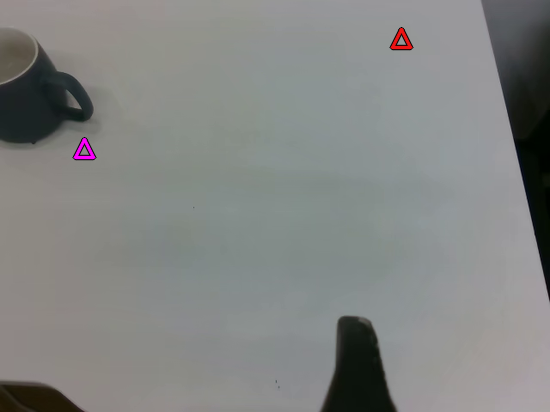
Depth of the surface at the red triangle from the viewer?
25.1 in
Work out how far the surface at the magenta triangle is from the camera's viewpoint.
21.9 in
